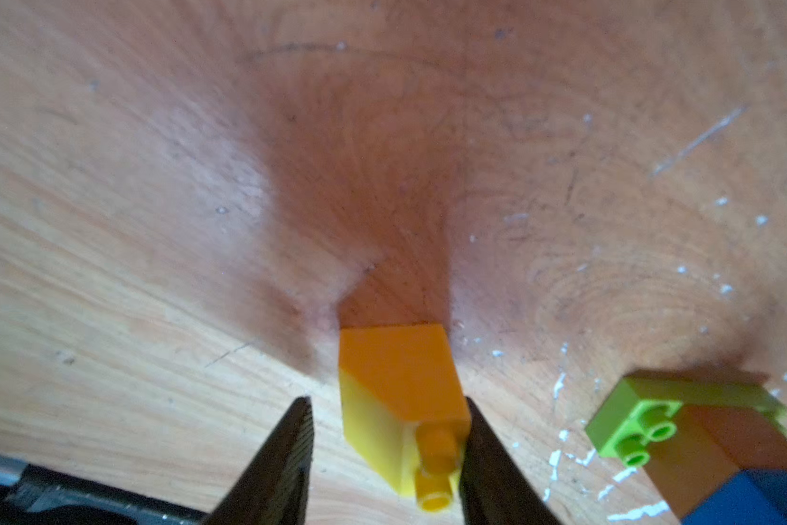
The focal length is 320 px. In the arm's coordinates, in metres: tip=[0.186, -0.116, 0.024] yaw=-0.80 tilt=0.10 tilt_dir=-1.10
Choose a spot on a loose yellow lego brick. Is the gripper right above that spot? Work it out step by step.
Loose yellow lego brick: at (398, 383)
Spot straight below the gripper: (378, 411)
Gap right in the image ≈ 0.004 m
Gap up in the image ≈ 0.018 m
Image right, in the arm's axes = (cos(yaw), sin(yaw)) = (cos(-0.80), sin(-0.80)) = (0.697, -0.717)
Image up, in the arm's axes = (-sin(yaw), cos(yaw)) = (0.717, 0.697)
Move = gap right · image right + gap up · image up = 0.004 · (0.697, -0.717) + 0.018 · (0.717, 0.697) = (0.016, 0.010) m
Target = tip + move = (0.186, -0.116) + (0.016, 0.010) = (0.202, -0.106) m
Length of the move = √(0.016² + 0.010²) = 0.019 m
Lined up (within 0.02 m)? 0.019 < 0.02, so yes
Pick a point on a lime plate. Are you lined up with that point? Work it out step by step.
Lime plate: at (622, 417)
Spot straight below the gripper: (378, 411)
Gap right in the image ≈ 0.088 m
Gap up in the image ≈ -0.021 m
Image right, in the arm's axes = (cos(yaw), sin(yaw)) = (cos(-0.80), sin(-0.80)) = (0.697, -0.717)
Image up, in the arm's axes = (-sin(yaw), cos(yaw)) = (0.717, 0.697)
Move = gap right · image right + gap up · image up = 0.088 · (0.697, -0.717) + (-0.021) · (0.717, 0.697) = (0.046, -0.078) m
Target = tip + move = (0.186, -0.116) + (0.046, -0.078) = (0.232, -0.194) m
Length of the move = √(0.046² + (-0.078)²) = 0.091 m
Lined up (within 0.02 m)? 0.091 ≥ 0.02, so no
